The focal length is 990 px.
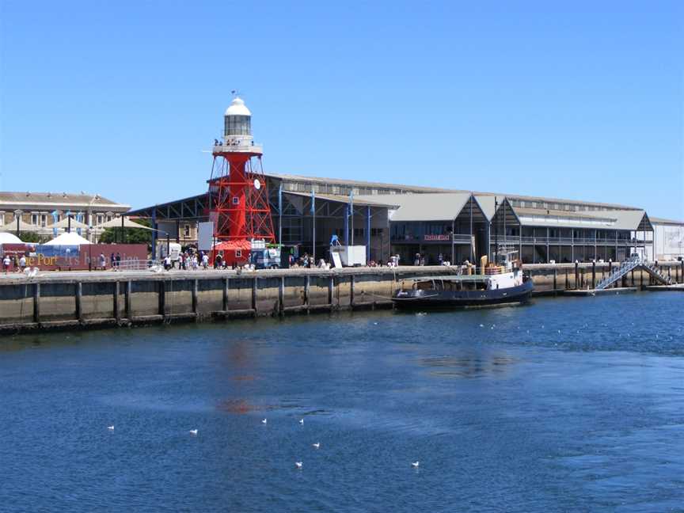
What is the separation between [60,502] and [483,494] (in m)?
11.4

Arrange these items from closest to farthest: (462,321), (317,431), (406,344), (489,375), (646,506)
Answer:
(646,506)
(317,431)
(489,375)
(406,344)
(462,321)

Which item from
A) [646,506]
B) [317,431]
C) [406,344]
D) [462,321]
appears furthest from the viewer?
[462,321]

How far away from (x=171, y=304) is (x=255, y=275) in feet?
27.6

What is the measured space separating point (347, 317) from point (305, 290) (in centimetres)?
490

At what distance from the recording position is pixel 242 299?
73.2m

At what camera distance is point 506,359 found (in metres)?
50.7

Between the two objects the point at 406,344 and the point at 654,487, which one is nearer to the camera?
the point at 654,487

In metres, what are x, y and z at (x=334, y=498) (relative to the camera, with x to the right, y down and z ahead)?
(-0.20, 6.51, 26.64)

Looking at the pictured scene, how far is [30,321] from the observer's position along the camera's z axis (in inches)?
2335

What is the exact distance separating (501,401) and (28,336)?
1211 inches

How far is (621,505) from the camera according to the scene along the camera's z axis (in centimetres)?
2602

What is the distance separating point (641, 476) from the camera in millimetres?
28344

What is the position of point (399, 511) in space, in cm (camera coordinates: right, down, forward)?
(148, 659, 2556)

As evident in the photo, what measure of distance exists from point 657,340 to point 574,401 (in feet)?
74.5

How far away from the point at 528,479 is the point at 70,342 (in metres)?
34.0

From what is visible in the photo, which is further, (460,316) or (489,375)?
(460,316)

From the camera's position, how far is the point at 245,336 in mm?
59844

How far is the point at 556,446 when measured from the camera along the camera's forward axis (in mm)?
31594

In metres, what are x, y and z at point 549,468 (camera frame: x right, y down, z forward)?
(6.13, 6.27, 29.31)

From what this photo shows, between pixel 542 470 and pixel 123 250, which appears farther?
pixel 123 250

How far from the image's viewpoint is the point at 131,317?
64.6 meters

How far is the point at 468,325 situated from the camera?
224ft
